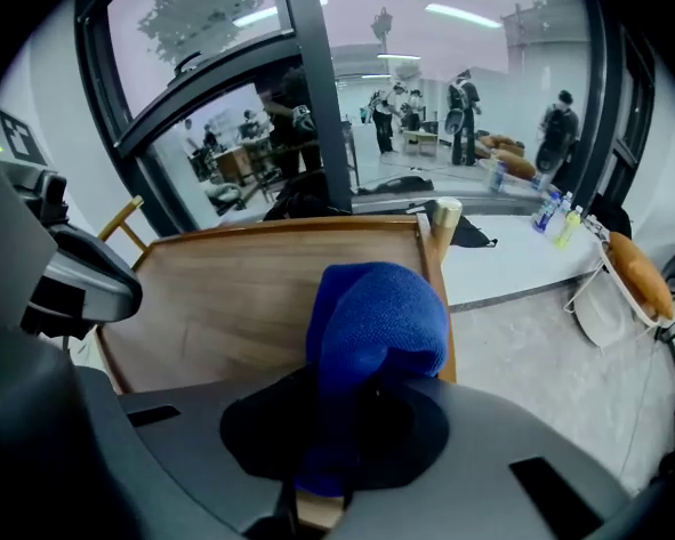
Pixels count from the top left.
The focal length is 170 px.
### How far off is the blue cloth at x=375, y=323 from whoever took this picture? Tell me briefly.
77 mm from the camera.

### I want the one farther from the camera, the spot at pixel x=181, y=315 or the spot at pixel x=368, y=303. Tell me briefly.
The spot at pixel x=181, y=315, by depth.

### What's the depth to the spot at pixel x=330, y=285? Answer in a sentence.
It's about 114 mm away.

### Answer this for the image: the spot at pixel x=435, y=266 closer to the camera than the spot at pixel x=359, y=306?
no

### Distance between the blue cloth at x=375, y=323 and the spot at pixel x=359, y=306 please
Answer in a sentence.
The distance is about 13 mm.

